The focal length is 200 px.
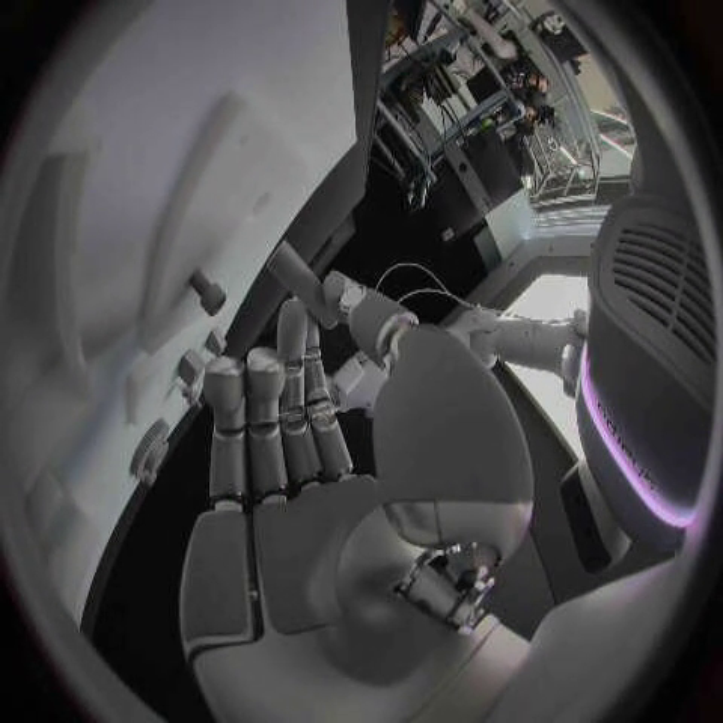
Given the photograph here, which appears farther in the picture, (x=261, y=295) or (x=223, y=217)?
(x=261, y=295)

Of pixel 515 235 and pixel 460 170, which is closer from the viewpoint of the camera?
pixel 460 170

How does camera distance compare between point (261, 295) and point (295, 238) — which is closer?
point (295, 238)

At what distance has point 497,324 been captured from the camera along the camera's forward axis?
1.262ft

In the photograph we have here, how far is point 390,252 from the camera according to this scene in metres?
2.478

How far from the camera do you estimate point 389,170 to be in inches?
84.96

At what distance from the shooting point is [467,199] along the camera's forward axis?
32.11 inches

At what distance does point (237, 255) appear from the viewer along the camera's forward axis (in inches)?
4.85

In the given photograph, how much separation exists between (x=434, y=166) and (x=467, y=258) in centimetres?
207.6

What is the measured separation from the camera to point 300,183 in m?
0.136

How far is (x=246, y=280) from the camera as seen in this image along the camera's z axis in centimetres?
18.9

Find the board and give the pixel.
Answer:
(136,181)

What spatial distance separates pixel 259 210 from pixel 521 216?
12.186ft

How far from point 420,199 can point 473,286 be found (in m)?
2.281

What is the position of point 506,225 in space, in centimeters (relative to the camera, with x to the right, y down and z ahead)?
(228.4, -165.5, 229.6)

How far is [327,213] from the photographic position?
318 millimetres

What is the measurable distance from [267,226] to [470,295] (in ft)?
10.211

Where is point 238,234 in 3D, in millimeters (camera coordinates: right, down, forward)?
(-74, -64, 105)
